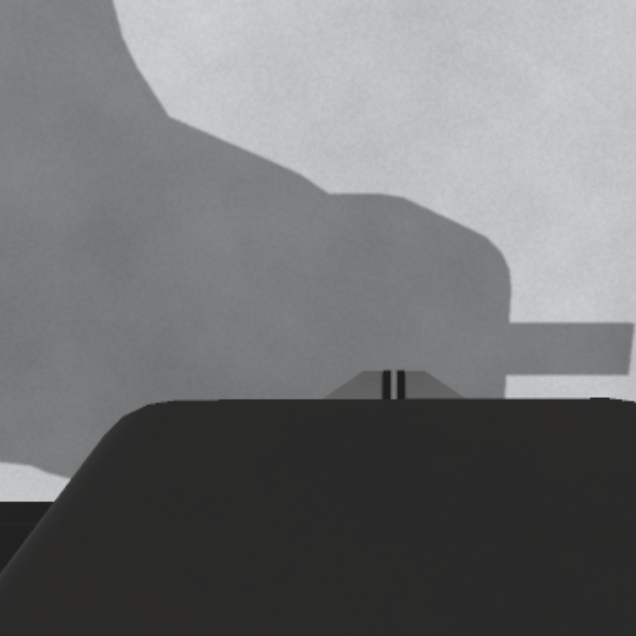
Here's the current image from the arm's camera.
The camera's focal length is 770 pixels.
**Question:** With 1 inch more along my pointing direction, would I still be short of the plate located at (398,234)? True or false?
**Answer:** False.

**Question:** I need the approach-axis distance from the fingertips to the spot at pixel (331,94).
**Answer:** Something like 0.011 meters.

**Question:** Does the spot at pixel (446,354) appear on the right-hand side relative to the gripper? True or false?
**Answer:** True.

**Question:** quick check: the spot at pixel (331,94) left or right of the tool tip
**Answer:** Left, as far as I can tell.

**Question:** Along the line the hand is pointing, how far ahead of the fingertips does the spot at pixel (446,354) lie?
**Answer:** 0.012 meters or so.

